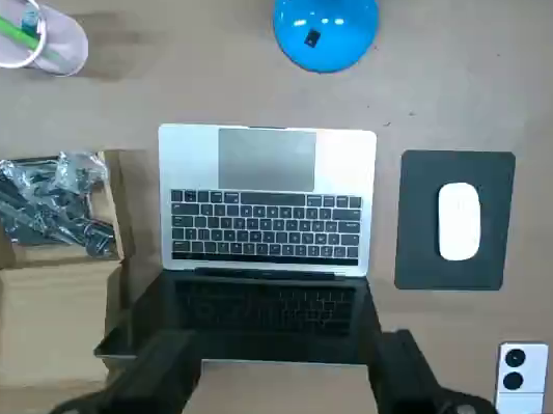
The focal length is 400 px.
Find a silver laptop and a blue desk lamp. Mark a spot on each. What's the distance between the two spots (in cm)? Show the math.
Silver laptop: pixel (256, 198), depth ≈ 57.6 cm
Blue desk lamp: pixel (325, 9), depth ≈ 52.8 cm
Gap in the image plane ≈ 26.6 cm
Depth gap = 57.6 − 52.8 = 4.8 cm
Straight-line distance = √(gap in the image plane² + depth gap²) = √(26.6² + 4.8²) = 27.0 cm
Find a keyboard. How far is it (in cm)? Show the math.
Position in the image: (277, 227)
Edge pixels: (172, 224), (360, 230)
Span in pixels = √((360 − 172)² + (230 − 224)²) = 188 px
True span ≈ 27.3 cm
Distance from the camera = focal length × true span / span in pixels = 400 × 27.3 / 188 = 58.1 cm
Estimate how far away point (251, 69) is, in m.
0.549
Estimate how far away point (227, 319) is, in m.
0.475
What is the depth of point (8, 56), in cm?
48.4
